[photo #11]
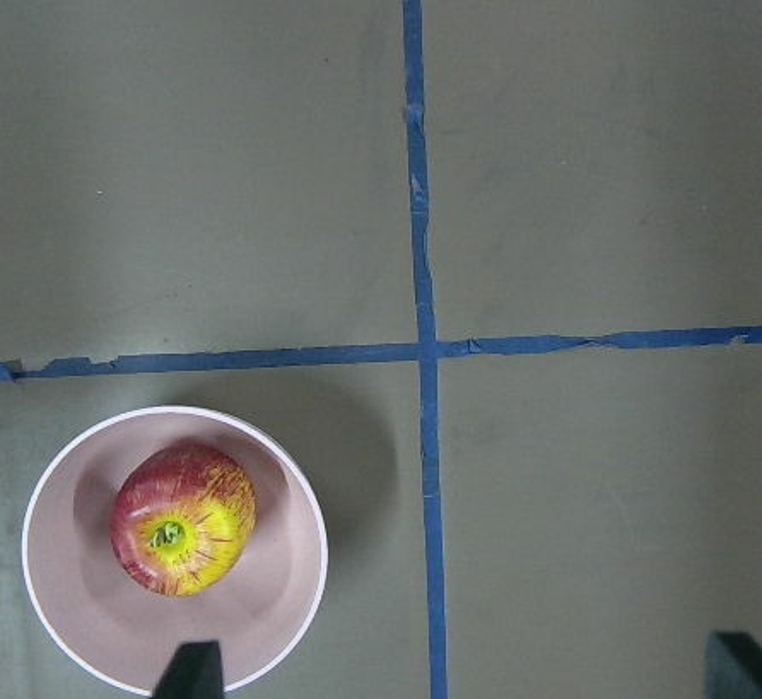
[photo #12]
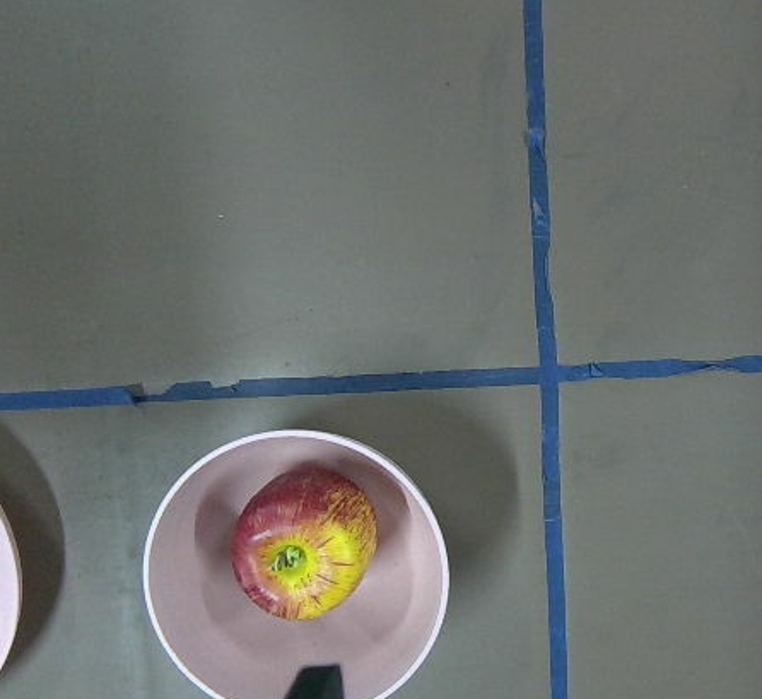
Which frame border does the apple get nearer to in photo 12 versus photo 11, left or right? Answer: Right.
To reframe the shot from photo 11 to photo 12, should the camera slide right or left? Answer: Left.
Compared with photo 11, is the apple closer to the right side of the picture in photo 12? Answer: Yes.
